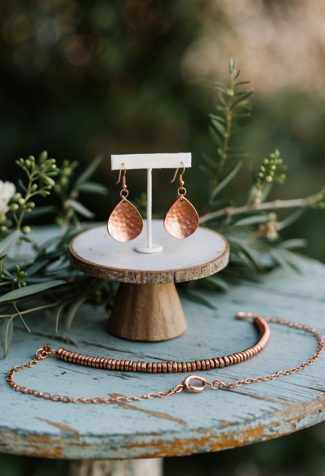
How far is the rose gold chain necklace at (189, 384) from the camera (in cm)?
51.5
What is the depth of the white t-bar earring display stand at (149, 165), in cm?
53.3
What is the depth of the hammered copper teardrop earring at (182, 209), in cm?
54.6
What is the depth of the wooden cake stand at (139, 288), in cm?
54.8
